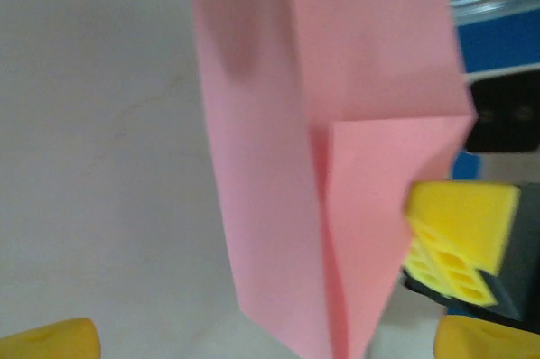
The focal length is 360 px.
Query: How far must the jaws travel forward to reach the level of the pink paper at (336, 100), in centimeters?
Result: 5.0 cm
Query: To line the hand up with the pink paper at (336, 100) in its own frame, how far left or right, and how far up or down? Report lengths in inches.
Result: right by 0.9 in / up by 2.1 in
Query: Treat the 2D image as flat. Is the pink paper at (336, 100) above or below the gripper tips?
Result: above
